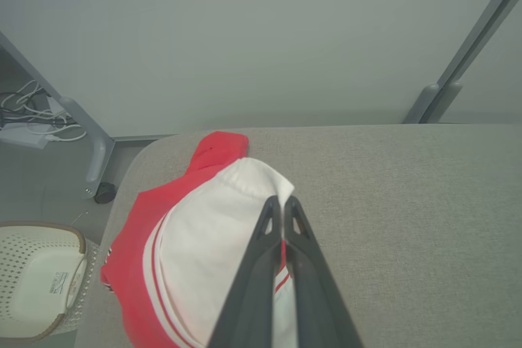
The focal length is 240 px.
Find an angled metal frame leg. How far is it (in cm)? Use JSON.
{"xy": [103, 142], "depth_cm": 72.9}
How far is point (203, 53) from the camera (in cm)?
50.7
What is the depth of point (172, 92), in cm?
59.1
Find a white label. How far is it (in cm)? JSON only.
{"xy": [60, 278], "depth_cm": 50.9}
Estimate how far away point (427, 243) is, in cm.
27.9
